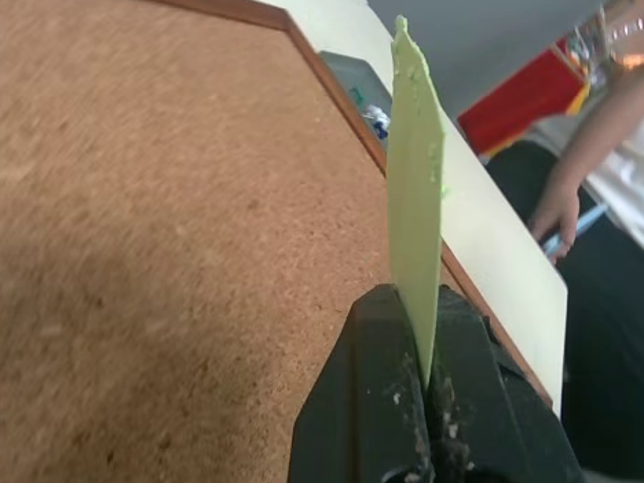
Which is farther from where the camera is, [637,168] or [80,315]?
[637,168]

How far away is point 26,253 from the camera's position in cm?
12.6

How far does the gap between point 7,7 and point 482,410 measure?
0.577 feet

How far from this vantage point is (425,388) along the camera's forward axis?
67mm

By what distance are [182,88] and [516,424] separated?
0.18 meters

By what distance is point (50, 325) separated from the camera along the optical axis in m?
0.12

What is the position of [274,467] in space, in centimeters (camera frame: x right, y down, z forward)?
(-1.2, 6.0, 14.2)

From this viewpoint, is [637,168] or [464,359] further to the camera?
[637,168]

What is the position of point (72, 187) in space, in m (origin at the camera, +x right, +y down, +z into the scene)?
(-0.065, -0.014, 0.146)

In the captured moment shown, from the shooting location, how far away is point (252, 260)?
184mm

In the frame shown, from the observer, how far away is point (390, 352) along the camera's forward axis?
6.8 centimetres

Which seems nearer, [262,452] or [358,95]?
[262,452]

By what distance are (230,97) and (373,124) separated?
6.58 inches

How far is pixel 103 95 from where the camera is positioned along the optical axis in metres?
0.17

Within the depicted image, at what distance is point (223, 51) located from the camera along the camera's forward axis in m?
0.25

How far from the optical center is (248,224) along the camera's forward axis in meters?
0.19

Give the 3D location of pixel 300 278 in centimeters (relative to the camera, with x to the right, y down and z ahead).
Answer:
(-0.8, 1.4, 19.8)

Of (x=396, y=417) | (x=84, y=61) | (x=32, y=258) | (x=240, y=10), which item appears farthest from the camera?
(x=240, y=10)

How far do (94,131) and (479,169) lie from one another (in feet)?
1.71

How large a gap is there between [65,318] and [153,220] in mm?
44

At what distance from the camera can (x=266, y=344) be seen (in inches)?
6.53

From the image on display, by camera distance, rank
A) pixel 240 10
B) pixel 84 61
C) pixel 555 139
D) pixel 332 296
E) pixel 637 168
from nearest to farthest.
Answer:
pixel 84 61, pixel 332 296, pixel 240 10, pixel 637 168, pixel 555 139
